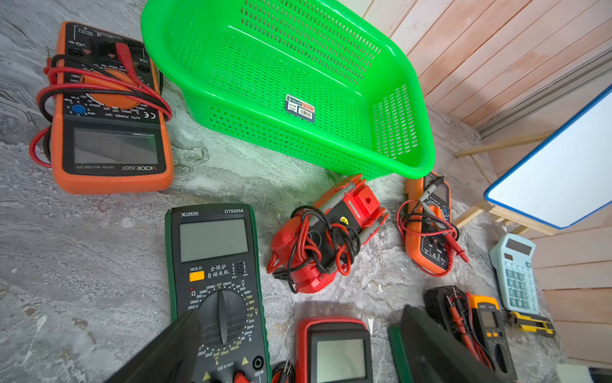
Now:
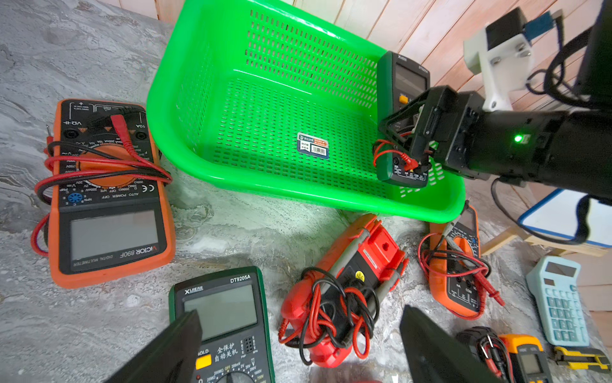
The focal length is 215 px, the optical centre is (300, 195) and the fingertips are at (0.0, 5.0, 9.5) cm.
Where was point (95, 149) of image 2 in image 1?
[99, 69]
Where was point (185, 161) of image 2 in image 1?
[179, 75]
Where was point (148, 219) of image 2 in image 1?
[149, 142]
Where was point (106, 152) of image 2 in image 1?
[109, 72]
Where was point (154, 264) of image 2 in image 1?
[154, 182]
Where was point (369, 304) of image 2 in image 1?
[352, 240]
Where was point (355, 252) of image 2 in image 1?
[341, 200]
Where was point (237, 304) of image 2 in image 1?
[230, 234]
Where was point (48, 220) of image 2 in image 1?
[50, 127]
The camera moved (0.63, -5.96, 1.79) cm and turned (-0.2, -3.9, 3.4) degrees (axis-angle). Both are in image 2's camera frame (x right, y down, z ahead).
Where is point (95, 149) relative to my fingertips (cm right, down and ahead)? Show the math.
In image 1: (99, 69)
Lens distortion: small, but non-square pixels can throw off triangulation
Depth ≈ 19.7 cm
Right of the camera ≈ -18.9 cm
Down from the camera ≈ -4.0 cm
From the fingertips = (right, down, depth) - fingertips = (-18.9, -4.0, 19.7) - (0.0, 5.0, 9.5) = (-18.9, -9.0, 10.2) cm
Would closing now pinch that exact spot? no
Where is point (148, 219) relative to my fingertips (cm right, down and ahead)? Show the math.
In image 1: (149, 142)
Lens distortion: small, but non-square pixels can throw off triangulation
Depth ≈ 19.5 cm
Right of the camera ≈ -13.8 cm
Down from the camera ≈ 2.0 cm
From the fingertips = (right, down, depth) - fingertips = (-13.8, 2.0, 19.5) - (0.0, 5.0, 9.5) = (-13.8, -3.0, 10.0) cm
Would closing now pinch that exact spot? no
